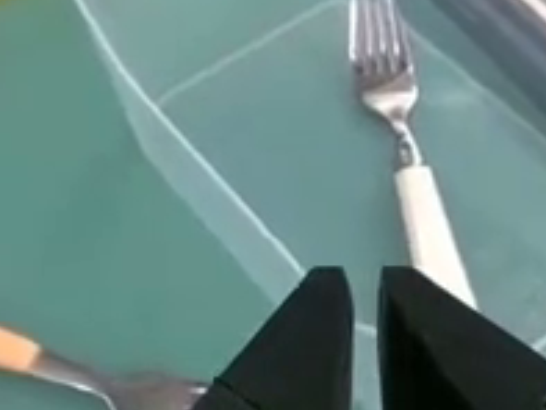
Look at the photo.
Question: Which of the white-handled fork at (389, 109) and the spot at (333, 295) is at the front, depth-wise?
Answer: That would be the spot at (333, 295).

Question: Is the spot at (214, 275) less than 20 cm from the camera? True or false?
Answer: False.

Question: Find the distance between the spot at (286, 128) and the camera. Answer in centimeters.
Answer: The spot at (286, 128) sits about 34.6 cm away.

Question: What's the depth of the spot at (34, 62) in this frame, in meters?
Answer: I'd estimate 0.375 m.

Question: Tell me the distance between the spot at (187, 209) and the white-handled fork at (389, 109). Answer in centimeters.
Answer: That's roughly 8.6 cm.

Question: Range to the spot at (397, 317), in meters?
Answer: I'd estimate 0.097 m.

